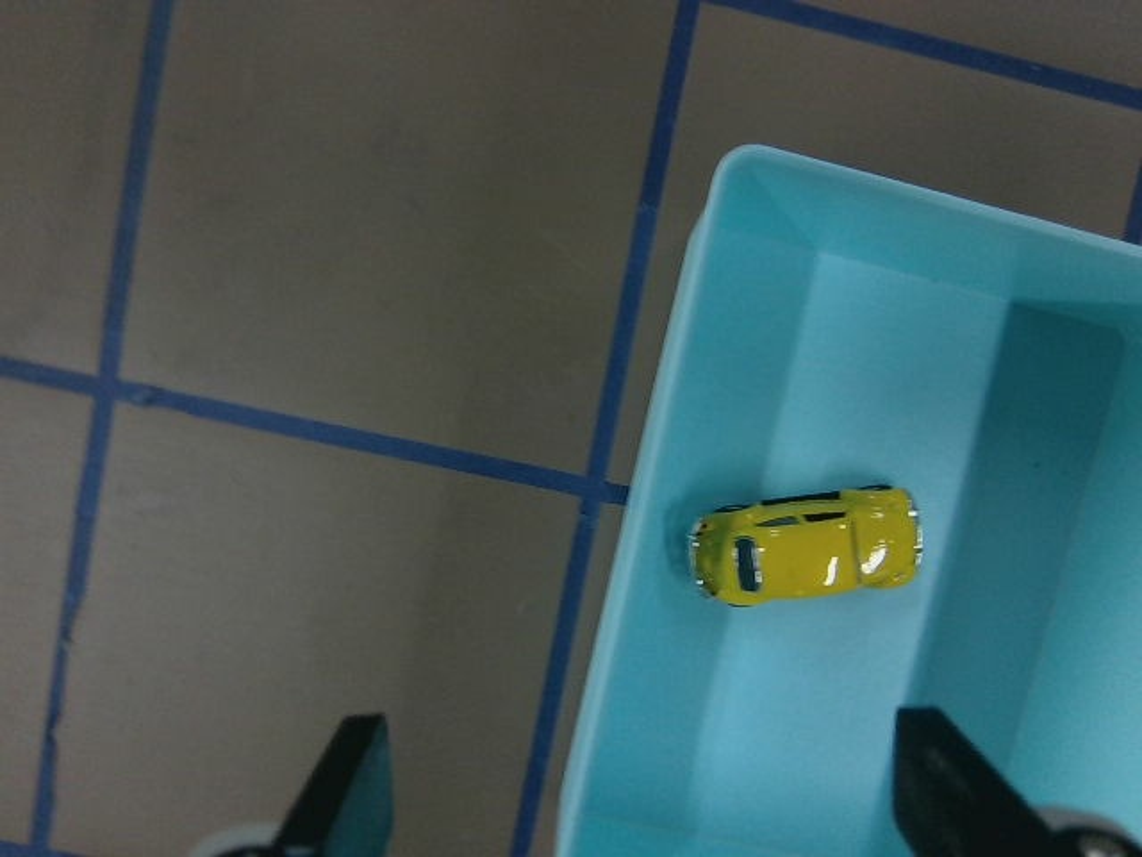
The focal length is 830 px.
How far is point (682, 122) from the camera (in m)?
0.393
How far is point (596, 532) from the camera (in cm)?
41.1
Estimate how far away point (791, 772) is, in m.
0.425
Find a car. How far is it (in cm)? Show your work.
Location: (830, 543)
Edges: (692, 561), (922, 531)
Size in pixels = √((922 - 692)² + (561 - 531)²) = 232 px
Real size ≈ 11.0 cm
Depth = focal length · real size / size in pixels = 830 · 11.0 / 232 = 39.4 cm
